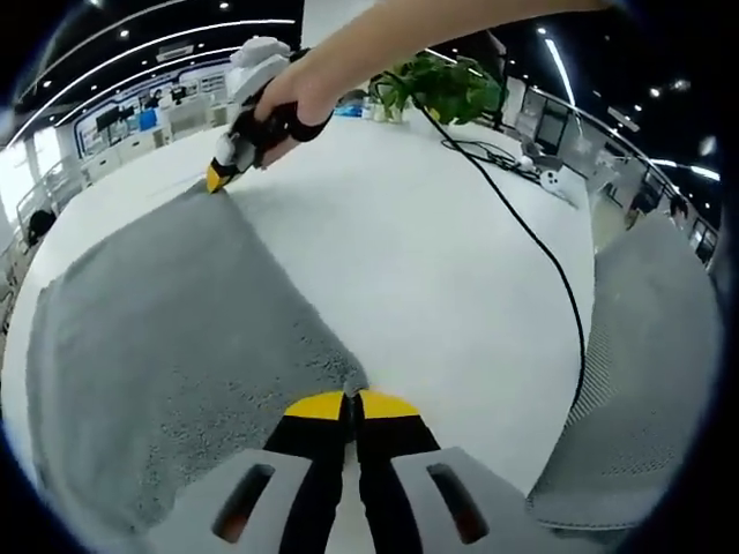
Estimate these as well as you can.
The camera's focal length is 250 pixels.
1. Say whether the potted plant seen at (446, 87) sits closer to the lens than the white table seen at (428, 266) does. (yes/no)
no
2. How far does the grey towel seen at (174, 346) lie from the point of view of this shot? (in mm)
120mm
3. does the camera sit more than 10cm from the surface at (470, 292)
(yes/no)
yes
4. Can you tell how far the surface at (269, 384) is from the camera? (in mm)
117mm
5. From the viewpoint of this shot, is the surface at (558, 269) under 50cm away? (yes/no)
yes
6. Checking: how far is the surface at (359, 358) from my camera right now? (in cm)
14cm
